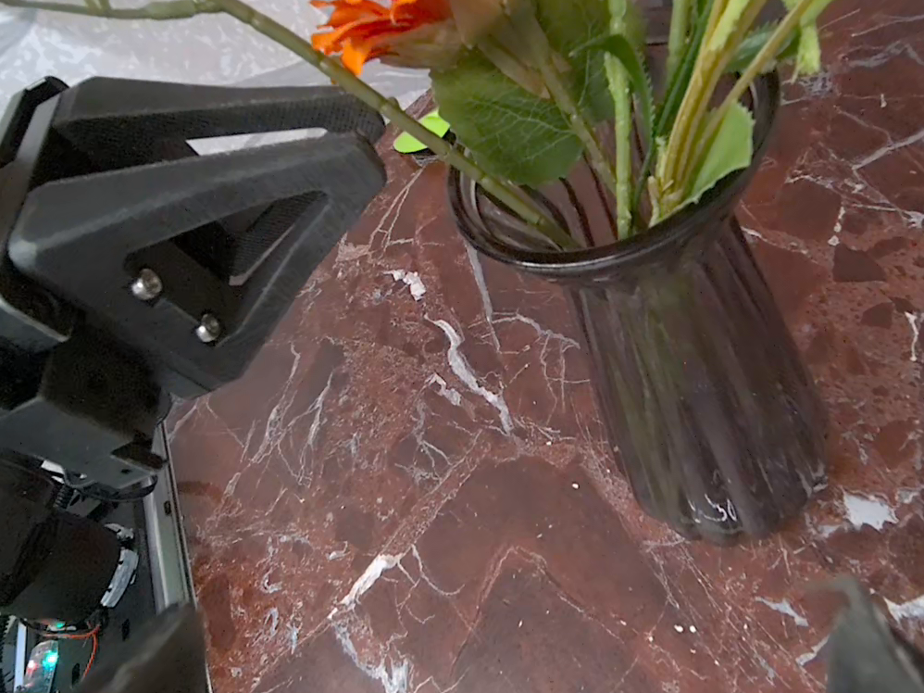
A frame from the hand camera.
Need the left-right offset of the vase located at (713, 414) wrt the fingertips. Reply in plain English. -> The TCP must translate sideways to align with the vase located at (713, 414), by 71 mm to the right.
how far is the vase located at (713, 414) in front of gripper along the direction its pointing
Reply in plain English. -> Looking down the gripper's axis, the fingertips are behind the vase located at (713, 414) by 119 mm.
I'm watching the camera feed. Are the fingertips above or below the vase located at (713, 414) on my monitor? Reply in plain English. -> In the camera image, the fingertips are below the vase located at (713, 414).
